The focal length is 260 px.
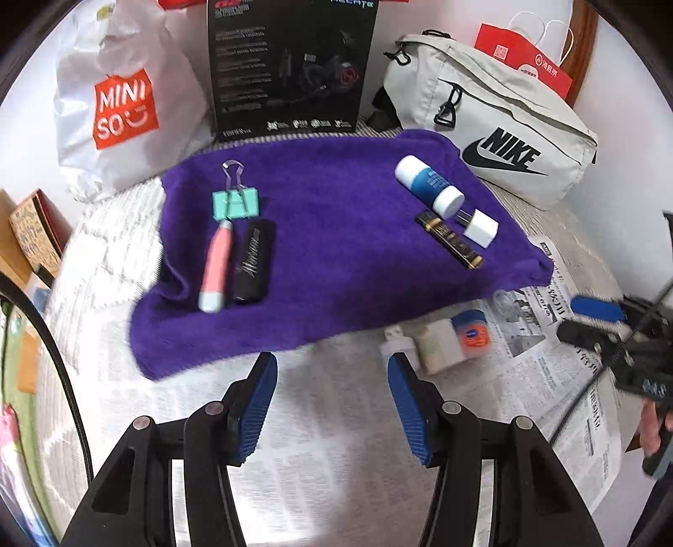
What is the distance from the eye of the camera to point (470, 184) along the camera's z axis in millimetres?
261

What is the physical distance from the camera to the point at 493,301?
0.21 m

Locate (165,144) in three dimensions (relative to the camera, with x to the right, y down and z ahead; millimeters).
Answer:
(-205, -181, 228)

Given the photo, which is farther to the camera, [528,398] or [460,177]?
[460,177]

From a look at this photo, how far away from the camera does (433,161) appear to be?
29.0 cm

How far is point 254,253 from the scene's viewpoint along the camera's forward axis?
0.627 ft

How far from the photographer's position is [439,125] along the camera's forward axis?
27.5 centimetres

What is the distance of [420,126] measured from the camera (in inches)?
11.62

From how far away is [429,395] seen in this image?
3.28 inches

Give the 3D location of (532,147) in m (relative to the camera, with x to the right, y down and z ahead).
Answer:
(0.287, -0.207, 0.243)

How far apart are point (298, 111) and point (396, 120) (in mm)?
179

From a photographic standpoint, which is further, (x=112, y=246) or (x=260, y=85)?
(x=260, y=85)

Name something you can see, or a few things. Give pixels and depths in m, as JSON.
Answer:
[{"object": "jar", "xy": [473, 333], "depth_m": 0.169}]

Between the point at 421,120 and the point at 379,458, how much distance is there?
0.39 meters

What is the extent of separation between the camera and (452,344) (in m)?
0.16

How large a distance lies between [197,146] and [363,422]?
0.38 metres

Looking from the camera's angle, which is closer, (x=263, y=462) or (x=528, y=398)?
(x=263, y=462)

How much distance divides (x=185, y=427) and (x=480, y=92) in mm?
430
